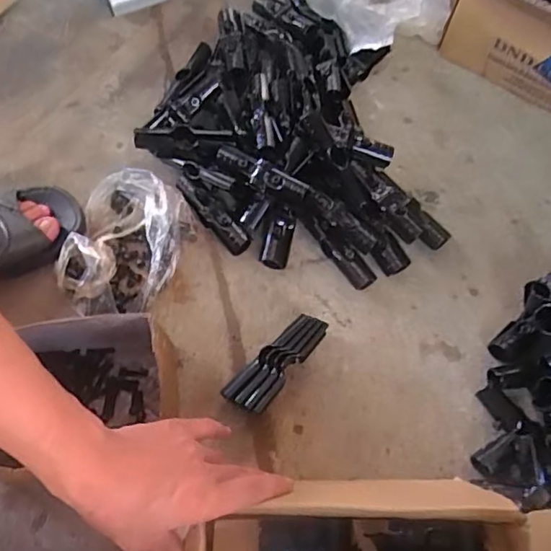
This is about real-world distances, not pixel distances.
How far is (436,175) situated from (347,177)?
0.144m

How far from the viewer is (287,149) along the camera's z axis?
70.0 centimetres

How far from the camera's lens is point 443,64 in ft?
2.812

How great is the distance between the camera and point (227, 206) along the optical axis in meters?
0.703

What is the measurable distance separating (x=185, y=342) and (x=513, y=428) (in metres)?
0.382

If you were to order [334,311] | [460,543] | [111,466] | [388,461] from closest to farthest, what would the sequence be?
[111,466] < [460,543] < [388,461] < [334,311]

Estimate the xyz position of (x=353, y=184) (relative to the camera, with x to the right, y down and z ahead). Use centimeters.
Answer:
(9.9, -11.7, 69.5)

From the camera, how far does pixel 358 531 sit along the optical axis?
0.478 meters

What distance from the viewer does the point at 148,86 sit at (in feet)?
2.667

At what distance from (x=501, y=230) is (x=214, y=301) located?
15.66 inches

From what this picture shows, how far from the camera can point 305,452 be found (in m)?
0.597

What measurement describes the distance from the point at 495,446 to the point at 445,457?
0.177ft

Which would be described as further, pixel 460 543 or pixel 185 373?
pixel 185 373

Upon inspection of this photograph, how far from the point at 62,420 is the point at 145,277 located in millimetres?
310

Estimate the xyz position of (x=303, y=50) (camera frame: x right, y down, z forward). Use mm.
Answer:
(41, -334, 802)

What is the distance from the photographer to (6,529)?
0.548 m

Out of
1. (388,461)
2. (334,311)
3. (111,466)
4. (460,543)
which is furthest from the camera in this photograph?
(334,311)

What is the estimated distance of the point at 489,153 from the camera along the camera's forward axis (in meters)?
0.782

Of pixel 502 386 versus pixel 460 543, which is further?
pixel 502 386

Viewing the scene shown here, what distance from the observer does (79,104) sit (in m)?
0.797

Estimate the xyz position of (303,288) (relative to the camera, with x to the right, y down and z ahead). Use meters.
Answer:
(0.035, 0.016, 0.674)

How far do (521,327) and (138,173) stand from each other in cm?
50.4

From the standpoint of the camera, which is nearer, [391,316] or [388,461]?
[388,461]
